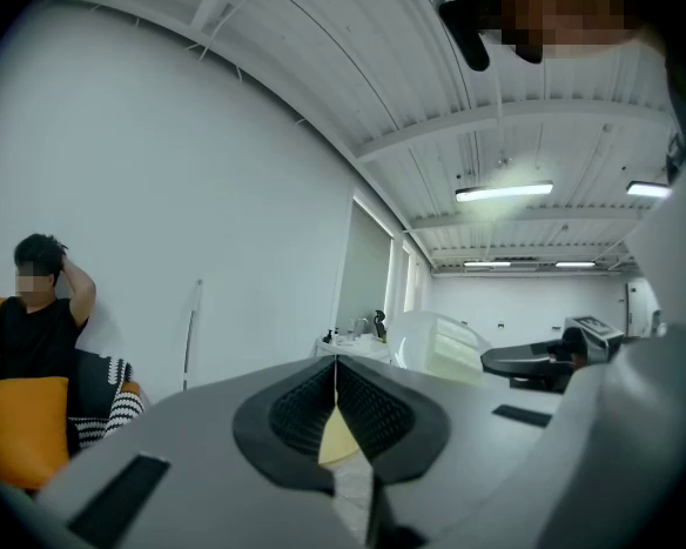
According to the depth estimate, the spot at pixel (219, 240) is 3.0 ft from the camera.
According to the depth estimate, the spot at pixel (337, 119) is 4.7 ft from the camera.
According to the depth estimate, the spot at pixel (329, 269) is 5.6 ft from the camera.
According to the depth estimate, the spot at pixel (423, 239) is 13.2 ft from the camera.
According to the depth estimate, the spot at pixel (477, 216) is 8.6 ft from the camera.
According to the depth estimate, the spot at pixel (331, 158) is 5.7 ft from the camera.
